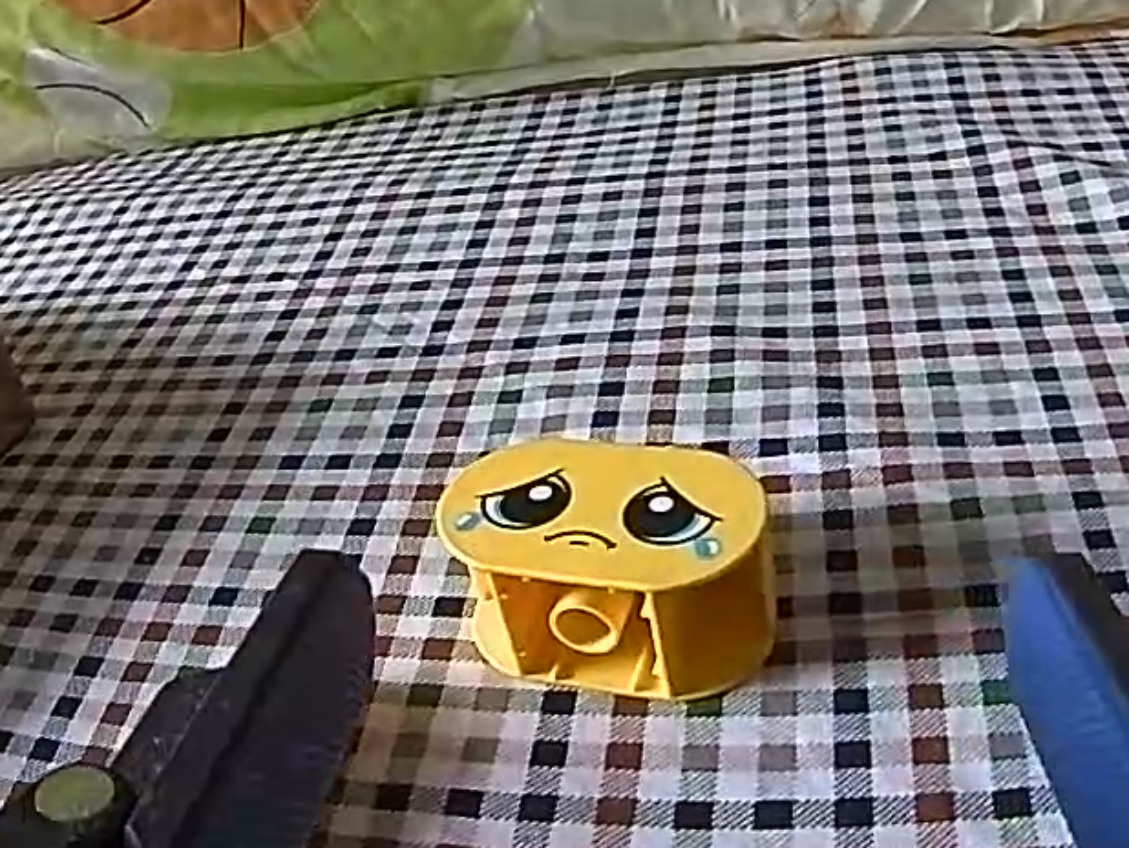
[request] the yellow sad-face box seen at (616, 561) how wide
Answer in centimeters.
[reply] 5.6
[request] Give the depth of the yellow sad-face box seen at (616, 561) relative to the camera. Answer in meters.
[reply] 0.188
